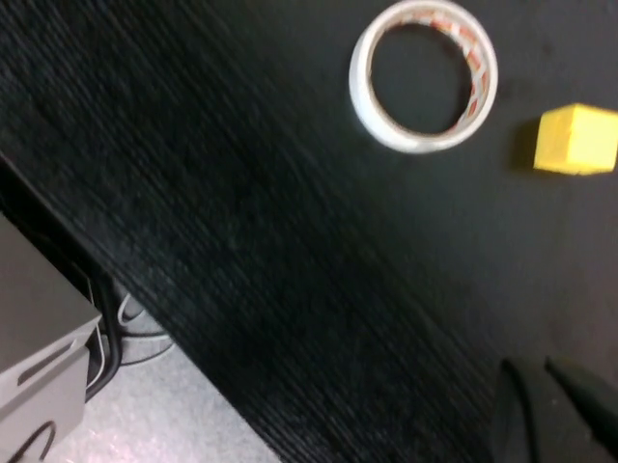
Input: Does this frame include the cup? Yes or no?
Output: no
Input: point 539,408 further than 2.1 in from cam
Yes or no?
Output: yes
Input: Where in the image can you see a tape roll? Answer can't see it if you can't see it.
Output: 424,76
